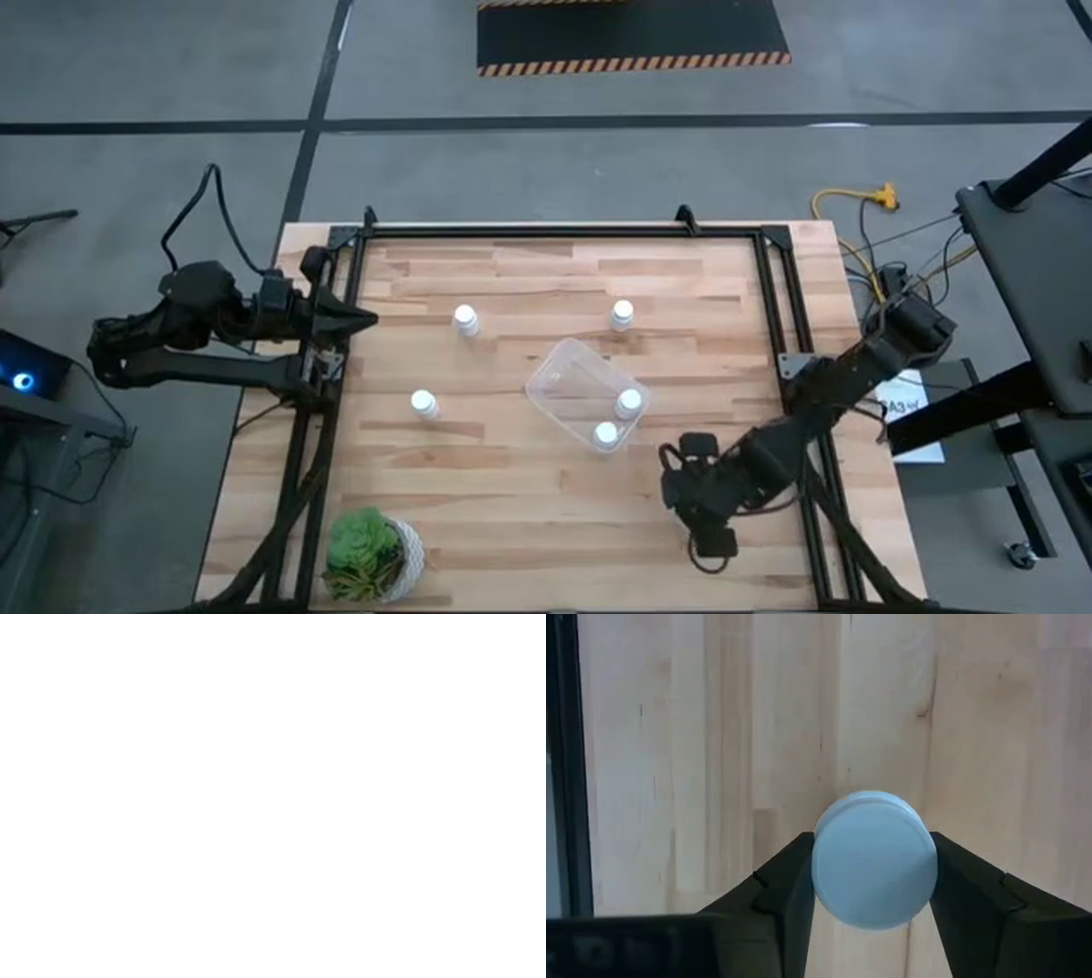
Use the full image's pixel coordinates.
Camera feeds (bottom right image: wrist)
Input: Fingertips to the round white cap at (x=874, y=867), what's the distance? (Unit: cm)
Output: 2.0 centimeters
